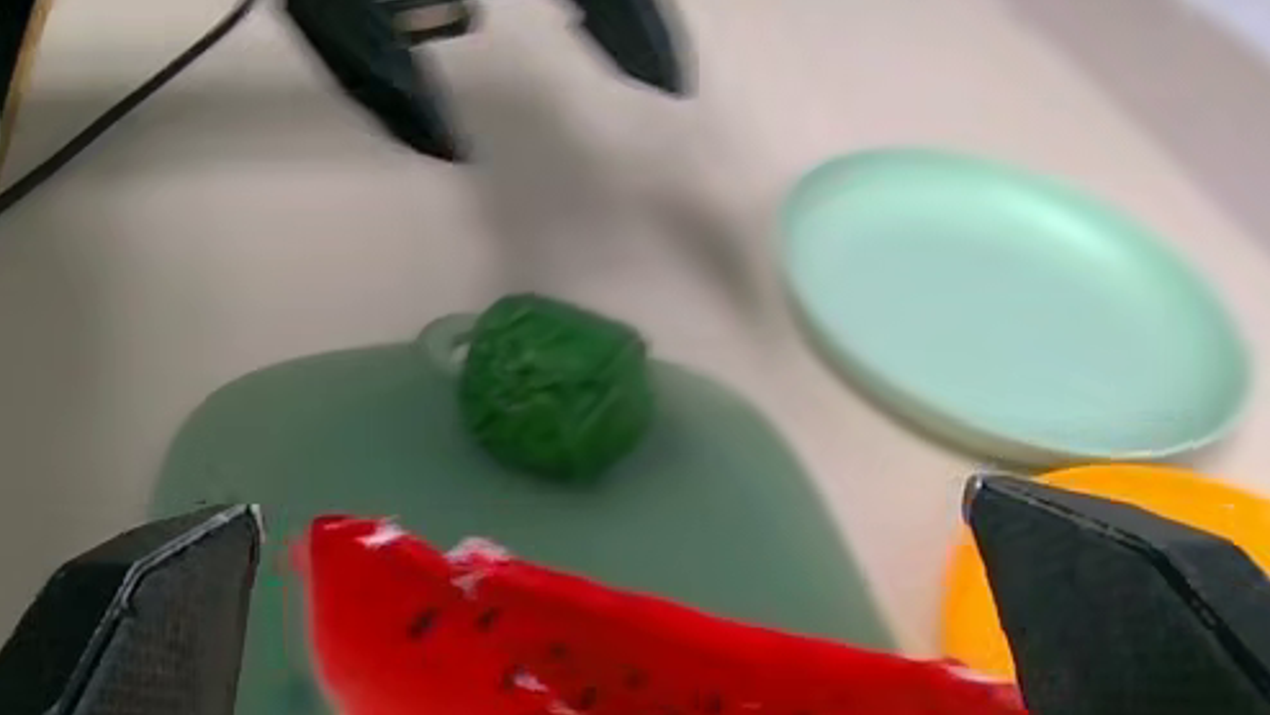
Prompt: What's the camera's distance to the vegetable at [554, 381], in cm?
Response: 28.7 centimeters

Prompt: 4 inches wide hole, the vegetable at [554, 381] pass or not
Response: Yes

